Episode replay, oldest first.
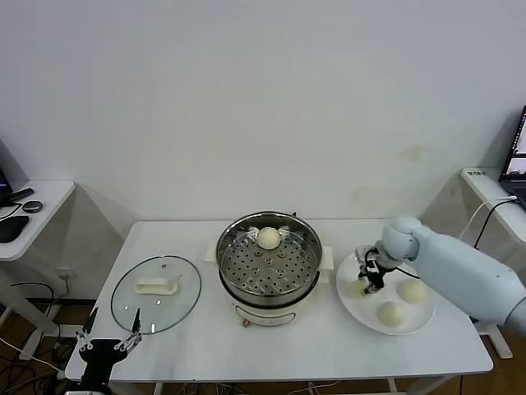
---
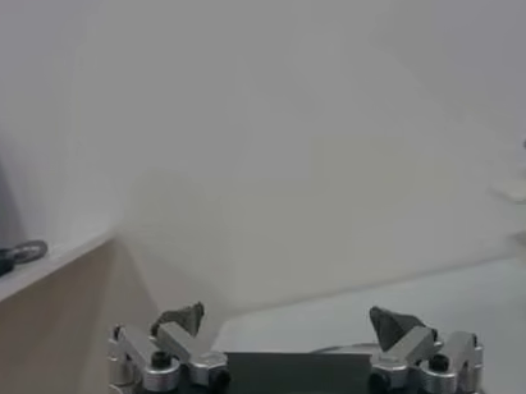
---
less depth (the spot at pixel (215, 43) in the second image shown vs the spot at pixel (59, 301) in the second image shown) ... The spot at pixel (215, 43) in the second image shown.
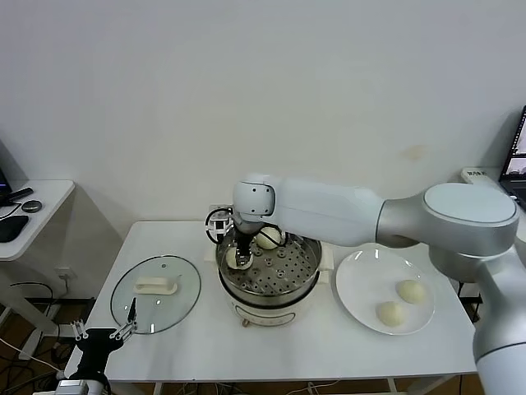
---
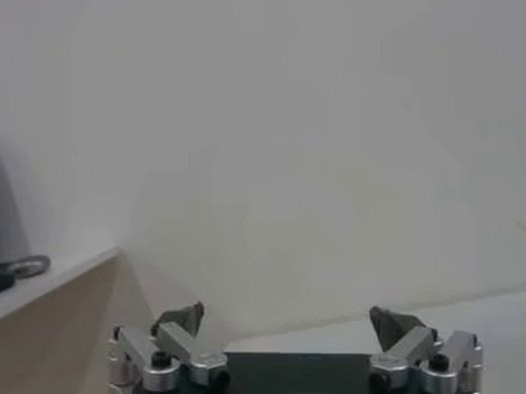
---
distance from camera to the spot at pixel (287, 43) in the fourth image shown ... 0.647 m.
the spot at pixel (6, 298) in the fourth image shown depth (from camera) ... 0.507 m.
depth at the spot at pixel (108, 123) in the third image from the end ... 0.722 m.
